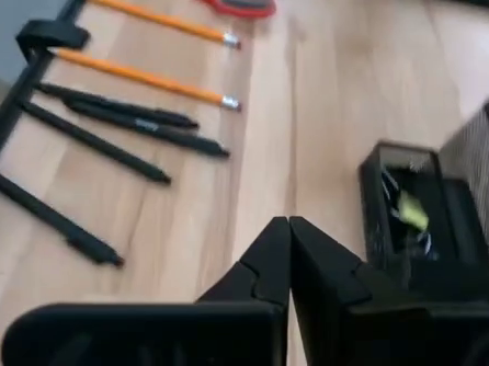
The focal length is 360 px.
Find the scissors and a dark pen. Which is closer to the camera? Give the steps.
Scissors: pixel (243, 0), depth ≈ 40.4 cm
Dark pen: pixel (166, 117), depth ≈ 30.2 cm
Compare the depths: 30.2 < 40.4
Answer: dark pen
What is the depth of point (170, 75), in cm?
33.5
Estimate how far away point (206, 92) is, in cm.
32.7
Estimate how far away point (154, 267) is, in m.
0.240
